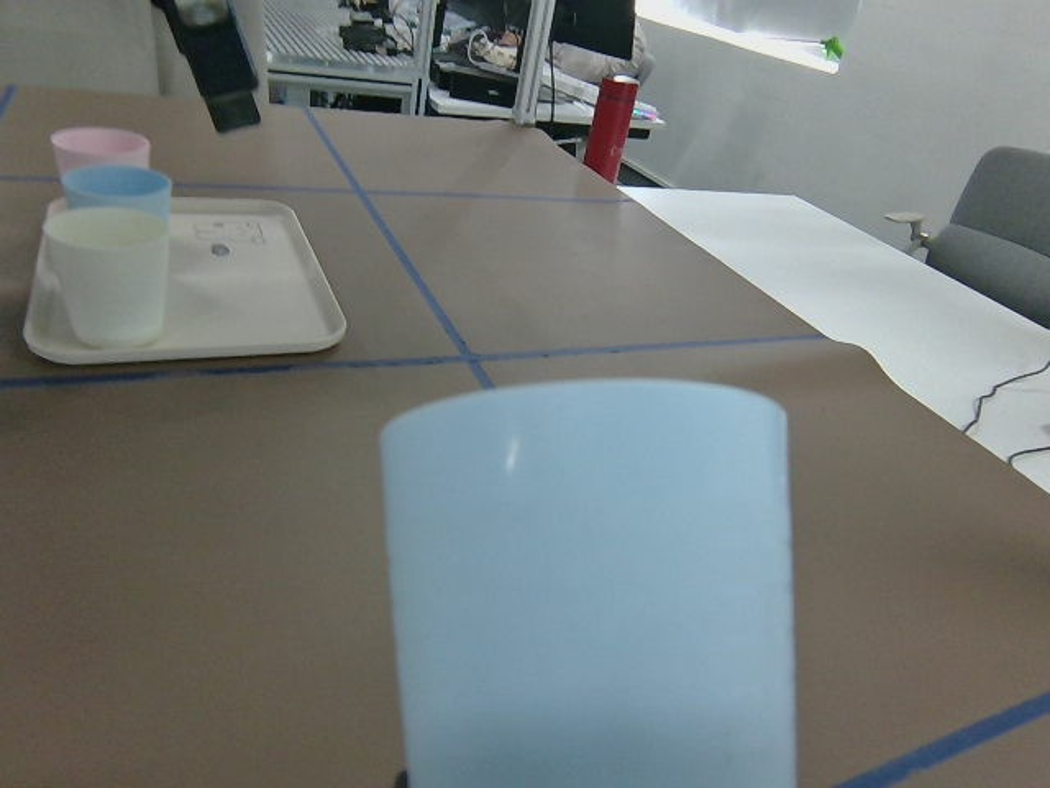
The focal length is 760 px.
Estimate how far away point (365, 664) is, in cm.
35.9
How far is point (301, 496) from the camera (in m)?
0.449
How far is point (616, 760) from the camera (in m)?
0.104
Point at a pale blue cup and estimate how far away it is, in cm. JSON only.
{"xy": [107, 184], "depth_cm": 63.1}
